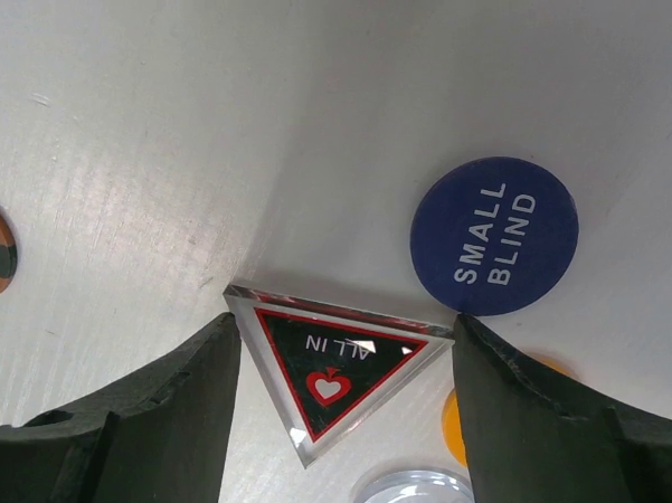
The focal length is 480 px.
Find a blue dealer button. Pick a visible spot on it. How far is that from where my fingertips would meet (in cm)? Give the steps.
Where the fingertips would meet: pixel (348, 323), depth ≈ 14.9 cm
Blue dealer button: pixel (493, 235), depth ≈ 13.7 cm
Forward = object depth - fingertip depth = 13.7 - 14.9 = -1.2 cm
Right of the fingertips ≈ 4.1 cm
Down from the fingertips ≈ -2.6 cm
Distance = √(forward² + right² + down²) = √((-1.2)² + 4.1² + (-2.6)²) = 5.0 cm
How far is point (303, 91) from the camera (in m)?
0.125
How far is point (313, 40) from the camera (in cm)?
12.1
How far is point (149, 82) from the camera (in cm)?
12.4
